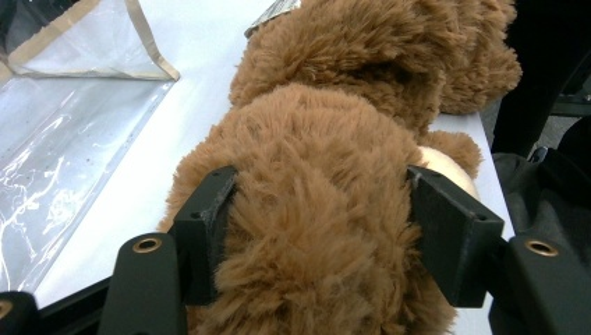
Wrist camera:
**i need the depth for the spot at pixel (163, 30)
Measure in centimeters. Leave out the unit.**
39

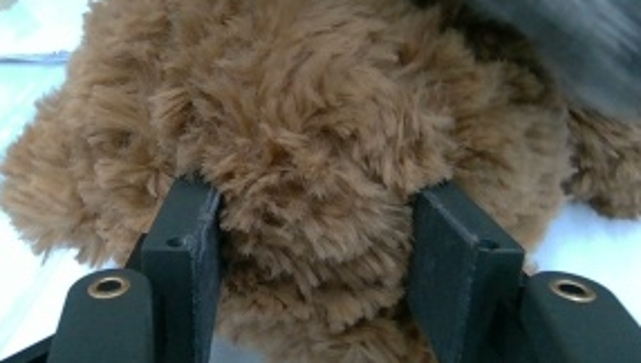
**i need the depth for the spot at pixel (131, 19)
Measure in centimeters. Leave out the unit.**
9

